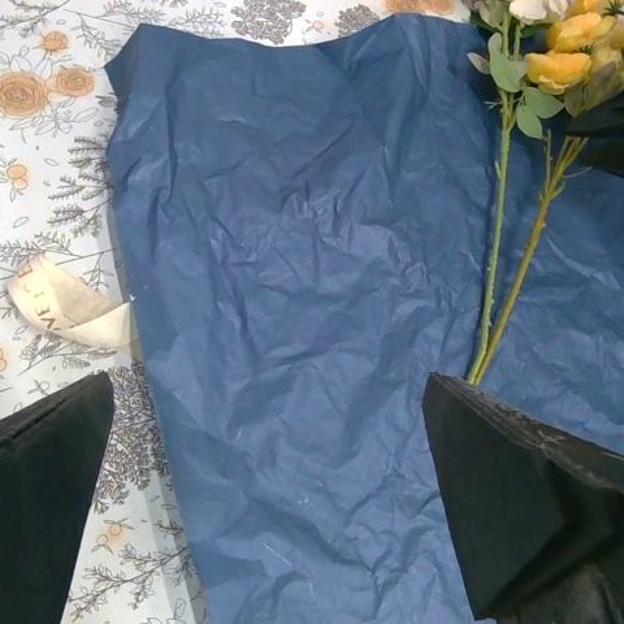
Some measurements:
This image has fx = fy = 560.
Question: If the gripper were to line up with the cream ribbon at (x=61, y=306), would it shift left or right? Reply in plain English.
Answer: That's left.

Question: Does the TCP fall short of the cream ribbon at (x=61, y=306) after 20 cm along its heading?
Answer: nope

